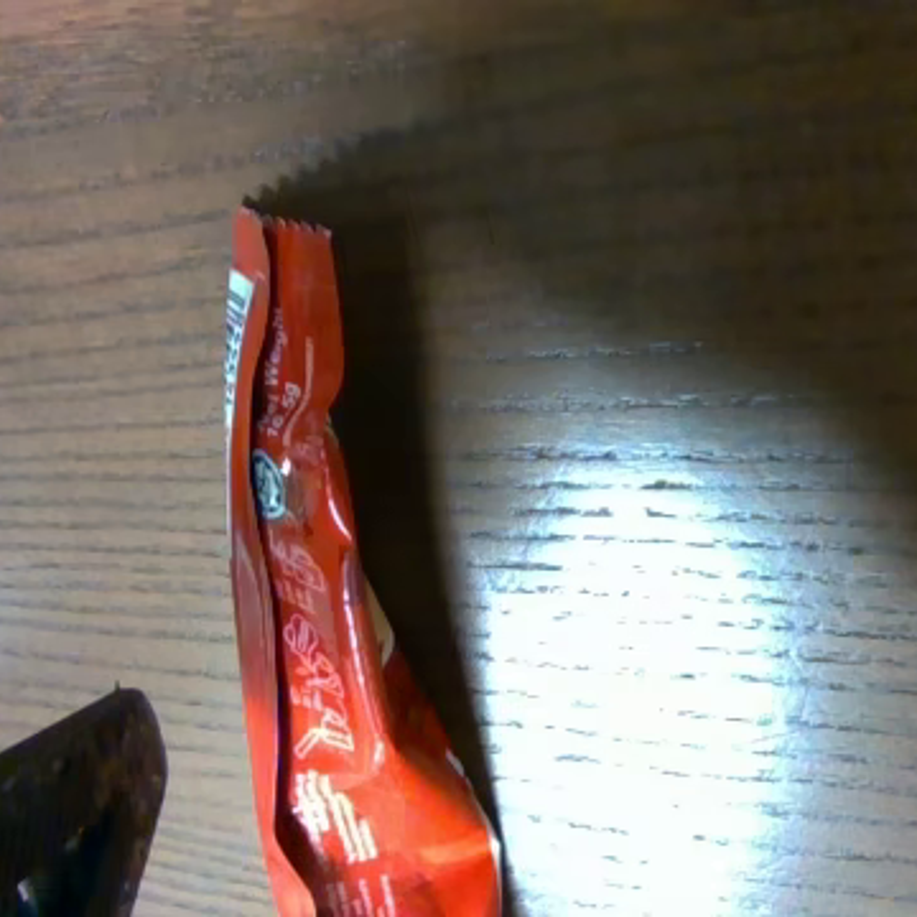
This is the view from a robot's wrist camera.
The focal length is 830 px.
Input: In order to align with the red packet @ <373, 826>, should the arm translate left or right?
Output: left
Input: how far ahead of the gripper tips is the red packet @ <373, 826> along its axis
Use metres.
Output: 0.007 m
